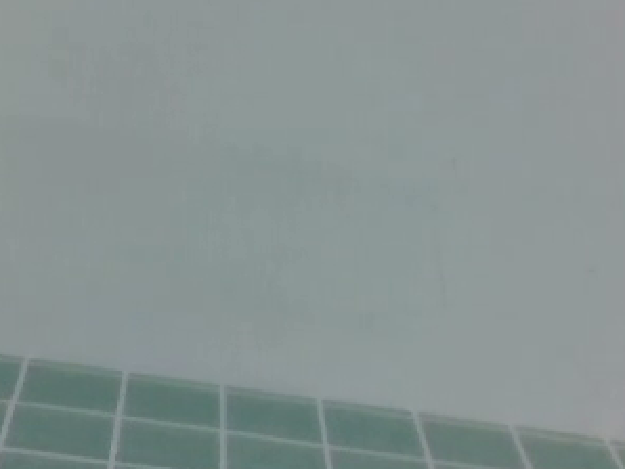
distance camera the surface at (160, 132)
Options: 2.014 m | 0.563 m | 1.317 m | 0.861 m
-> 0.563 m
What is the depth value of the surface at (76, 258)?
Options: 0.587 m | 0.370 m
-> 0.587 m
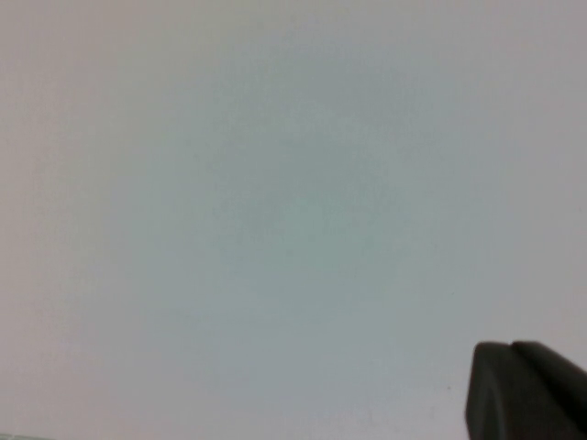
distance camera the surface at (163, 27)
Options: 0.844 m | 0.517 m
-> 0.517 m
What is the depth value of the surface at (283, 41)?
Options: 0.522 m | 0.966 m
-> 0.522 m
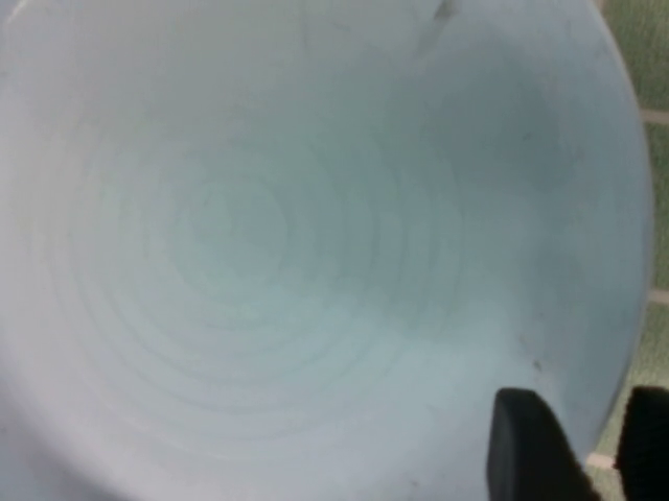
distance camera the surface at (86, 48)
Options: 0.175 m | 0.086 m | 0.043 m | 0.021 m
-> 0.175 m
What is the depth value of the surface at (458, 171)?
Options: 0.093 m | 0.056 m | 0.157 m
-> 0.157 m
